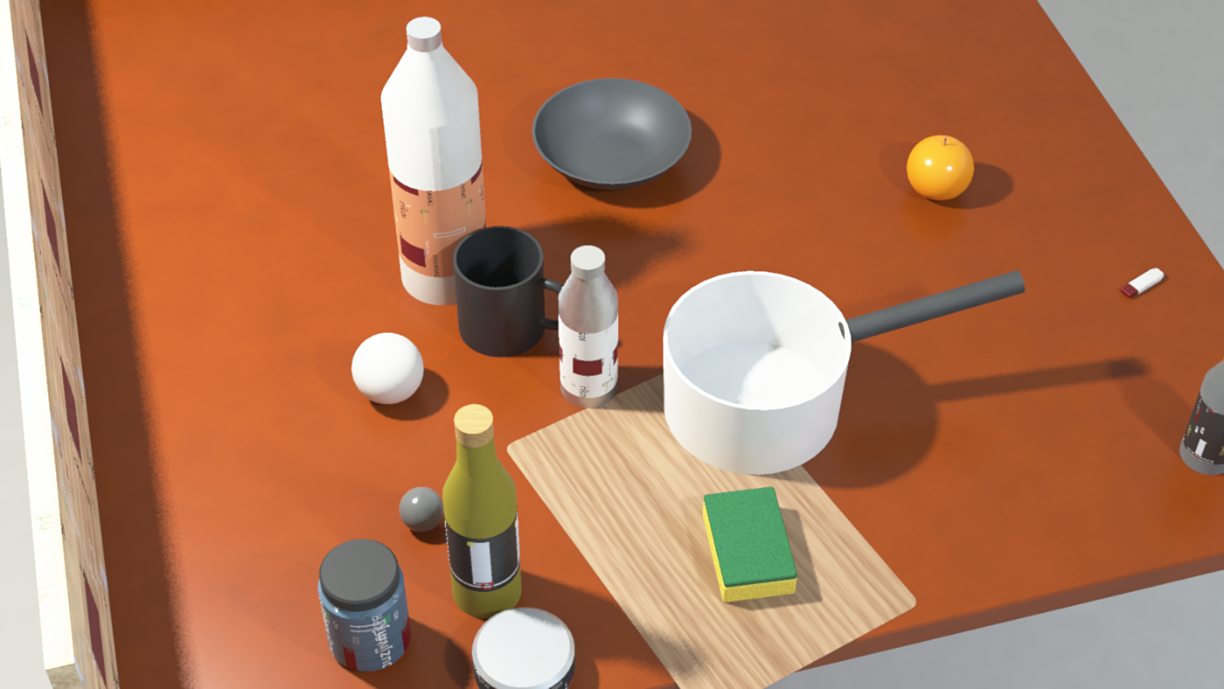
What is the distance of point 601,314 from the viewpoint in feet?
5.56

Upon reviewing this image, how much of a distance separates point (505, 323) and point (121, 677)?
18.86 inches

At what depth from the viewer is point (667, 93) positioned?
6.646 feet

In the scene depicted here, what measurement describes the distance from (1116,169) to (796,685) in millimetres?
924

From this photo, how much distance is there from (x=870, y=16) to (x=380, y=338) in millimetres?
769

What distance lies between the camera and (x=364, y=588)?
152.0 cm

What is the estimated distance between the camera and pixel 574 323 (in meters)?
1.70

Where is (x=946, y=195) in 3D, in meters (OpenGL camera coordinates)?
(0.345, 0.154, -1.949)

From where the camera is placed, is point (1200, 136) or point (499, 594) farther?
point (1200, 136)

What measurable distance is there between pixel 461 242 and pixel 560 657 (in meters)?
0.44

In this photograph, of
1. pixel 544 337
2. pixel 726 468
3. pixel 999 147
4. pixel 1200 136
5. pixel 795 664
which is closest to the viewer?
pixel 795 664

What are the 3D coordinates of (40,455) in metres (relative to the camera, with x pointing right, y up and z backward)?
(-0.438, -0.085, -1.446)

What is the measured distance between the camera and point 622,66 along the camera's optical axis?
212.3 centimetres

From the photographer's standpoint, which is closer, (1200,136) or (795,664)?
(795,664)

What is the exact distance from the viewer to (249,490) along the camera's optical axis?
1.72 metres

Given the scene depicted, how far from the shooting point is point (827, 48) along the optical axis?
2.15 meters

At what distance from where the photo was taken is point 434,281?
6.064ft
